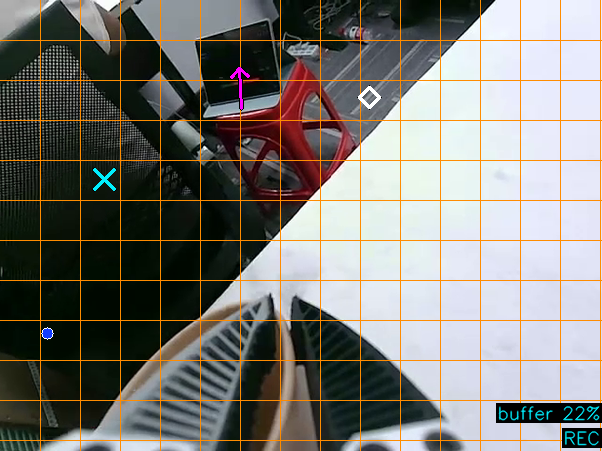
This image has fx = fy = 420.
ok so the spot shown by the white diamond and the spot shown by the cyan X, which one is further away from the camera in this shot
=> the spot shown by the white diamond
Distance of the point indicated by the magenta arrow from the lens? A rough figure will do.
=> 119 cm
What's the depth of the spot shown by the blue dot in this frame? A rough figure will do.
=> 71 cm
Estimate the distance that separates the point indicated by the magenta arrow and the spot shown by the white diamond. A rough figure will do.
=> 70 cm
